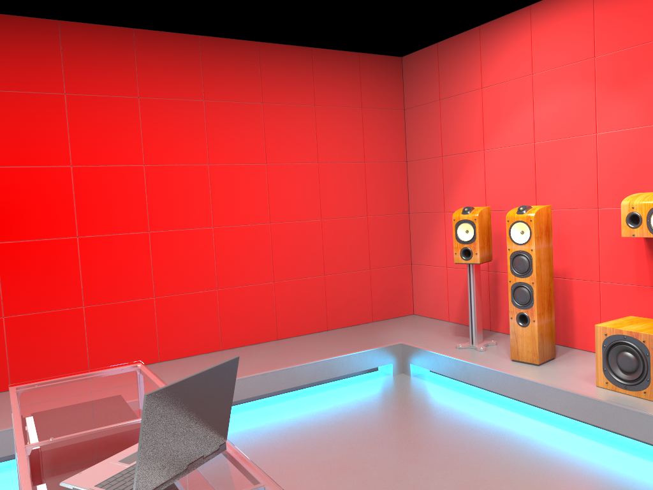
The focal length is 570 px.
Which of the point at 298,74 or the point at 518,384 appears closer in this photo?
the point at 518,384

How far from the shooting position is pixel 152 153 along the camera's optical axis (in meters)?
4.25

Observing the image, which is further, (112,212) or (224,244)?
(224,244)

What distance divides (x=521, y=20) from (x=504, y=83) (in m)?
0.46

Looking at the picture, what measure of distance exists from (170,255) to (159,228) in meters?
0.22

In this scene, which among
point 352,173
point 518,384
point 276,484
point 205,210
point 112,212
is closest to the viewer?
point 276,484

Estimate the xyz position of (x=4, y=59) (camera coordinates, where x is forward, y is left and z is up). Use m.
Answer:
(3.74, 2.13, 1.23)

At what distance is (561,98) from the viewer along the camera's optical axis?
3982 millimetres

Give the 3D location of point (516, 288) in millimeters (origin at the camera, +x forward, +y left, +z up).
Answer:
(3767, -1264, -287)

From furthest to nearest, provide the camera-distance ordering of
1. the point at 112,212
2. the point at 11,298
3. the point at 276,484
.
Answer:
the point at 112,212 → the point at 11,298 → the point at 276,484

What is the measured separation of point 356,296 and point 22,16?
339 centimetres

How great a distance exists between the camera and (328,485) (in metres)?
2.78

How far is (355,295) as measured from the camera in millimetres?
5235

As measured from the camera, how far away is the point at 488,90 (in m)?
4.54

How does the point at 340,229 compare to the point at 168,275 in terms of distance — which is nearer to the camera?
the point at 168,275

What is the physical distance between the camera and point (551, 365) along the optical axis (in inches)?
145

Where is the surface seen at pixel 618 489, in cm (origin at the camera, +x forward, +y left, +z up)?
(260, -134, -112)

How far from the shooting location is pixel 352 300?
5216 mm

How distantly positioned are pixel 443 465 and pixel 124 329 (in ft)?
8.21

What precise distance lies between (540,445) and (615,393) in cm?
50

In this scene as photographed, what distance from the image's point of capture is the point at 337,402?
3.95m

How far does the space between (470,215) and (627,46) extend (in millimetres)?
1447

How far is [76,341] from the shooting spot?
13.2 ft
